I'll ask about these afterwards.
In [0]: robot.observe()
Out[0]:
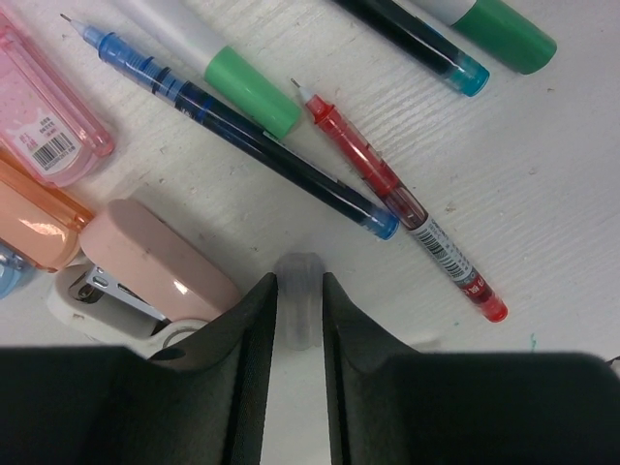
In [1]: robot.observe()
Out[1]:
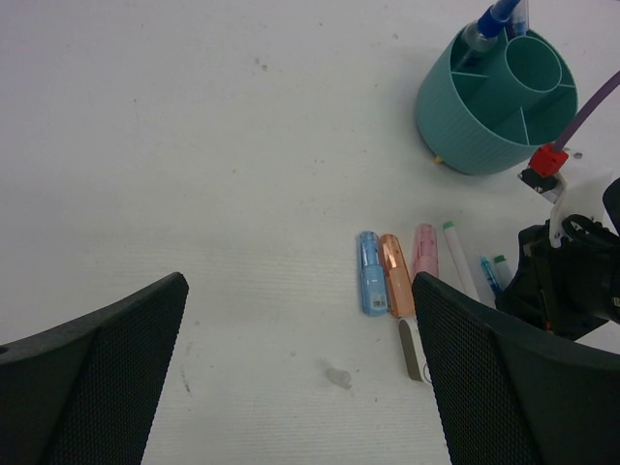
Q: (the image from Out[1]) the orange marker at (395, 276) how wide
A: About 2.5 cm across.
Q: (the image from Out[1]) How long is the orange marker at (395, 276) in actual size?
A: It comes to about 8.4 cm.
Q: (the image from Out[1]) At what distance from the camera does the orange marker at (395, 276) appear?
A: Depth: 38.2 cm.
